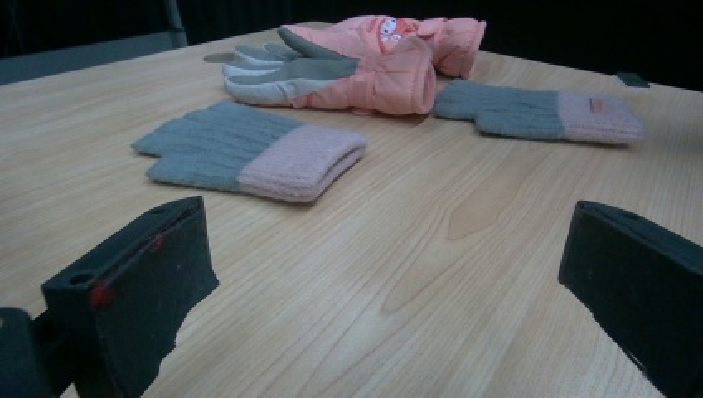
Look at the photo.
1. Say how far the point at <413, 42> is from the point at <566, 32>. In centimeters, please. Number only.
32.8
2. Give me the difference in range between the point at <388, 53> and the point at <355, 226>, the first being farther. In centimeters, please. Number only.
11.5
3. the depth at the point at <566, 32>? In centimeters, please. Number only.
51.0
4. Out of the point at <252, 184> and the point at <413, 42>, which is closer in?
point at <252, 184>
